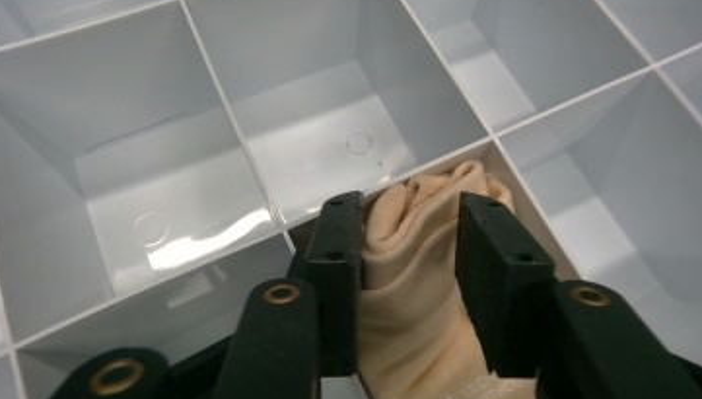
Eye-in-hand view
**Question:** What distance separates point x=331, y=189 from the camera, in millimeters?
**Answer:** 166 millimeters

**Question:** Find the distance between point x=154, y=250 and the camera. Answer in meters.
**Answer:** 0.155 meters

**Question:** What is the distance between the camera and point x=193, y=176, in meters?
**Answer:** 0.165 meters

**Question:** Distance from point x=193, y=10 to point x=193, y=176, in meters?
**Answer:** 0.061 meters

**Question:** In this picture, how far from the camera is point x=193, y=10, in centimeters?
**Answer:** 13.2 centimeters

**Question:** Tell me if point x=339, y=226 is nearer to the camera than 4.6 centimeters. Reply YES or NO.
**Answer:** NO

